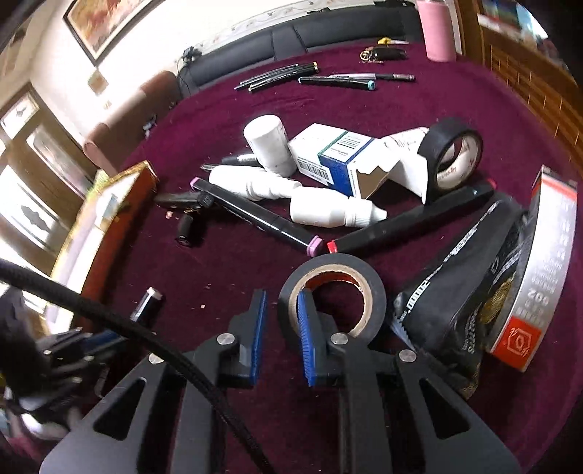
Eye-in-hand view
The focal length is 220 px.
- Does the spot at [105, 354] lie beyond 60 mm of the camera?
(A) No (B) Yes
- B
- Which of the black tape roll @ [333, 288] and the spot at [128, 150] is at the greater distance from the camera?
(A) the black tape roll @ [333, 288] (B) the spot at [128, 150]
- B
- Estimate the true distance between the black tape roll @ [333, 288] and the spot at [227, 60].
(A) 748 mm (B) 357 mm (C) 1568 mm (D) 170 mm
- C
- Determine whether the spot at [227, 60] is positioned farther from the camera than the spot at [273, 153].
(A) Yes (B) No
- A
